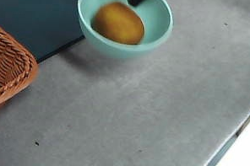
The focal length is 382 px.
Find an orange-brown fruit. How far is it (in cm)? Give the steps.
Pixel: (118, 23)
Opposite edges: (98, 11), (142, 37)
Span in the image = √((142 − 98)² + (37 − 11)²) = 51 px
Physical span ≈ 7.0 cm
Distance = focal length × physical span / span in the image = 382 × 7.0 / 51 = 52.4 cm
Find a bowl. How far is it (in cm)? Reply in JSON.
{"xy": [147, 43], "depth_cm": 51.7}
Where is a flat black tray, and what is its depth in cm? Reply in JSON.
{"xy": [39, 6], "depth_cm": 61.6}
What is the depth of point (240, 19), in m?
0.700
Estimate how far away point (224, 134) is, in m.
0.505
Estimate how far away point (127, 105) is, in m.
0.509
